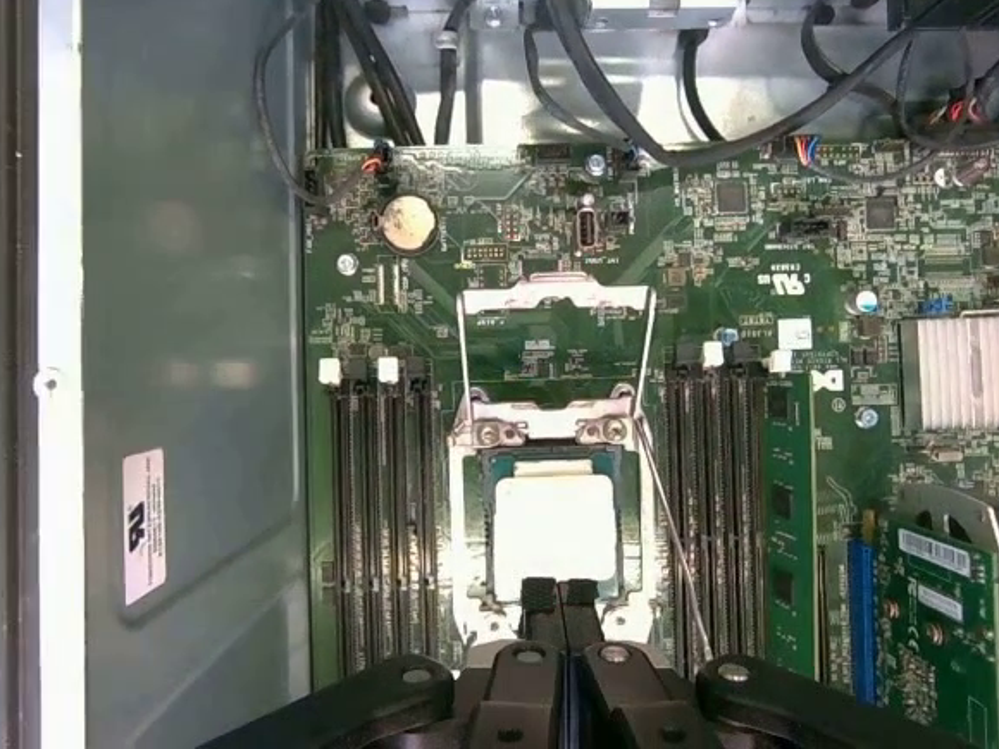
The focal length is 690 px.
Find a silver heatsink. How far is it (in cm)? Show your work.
Location: (967, 369)
Opposite edges: (965, 317), (970, 427)
Apparent size = √((970 - 965)² + (427 - 317)²) = 110 px
Real size ≈ 4.1 cm
Depth = focal length · real size / apparent size = 690 · 4.1 / 110 = 25.7 cm
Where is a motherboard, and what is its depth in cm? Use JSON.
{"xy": [741, 395], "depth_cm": 25.4}
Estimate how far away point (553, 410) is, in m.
0.252
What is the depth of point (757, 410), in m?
0.253
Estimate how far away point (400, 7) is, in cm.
27.4
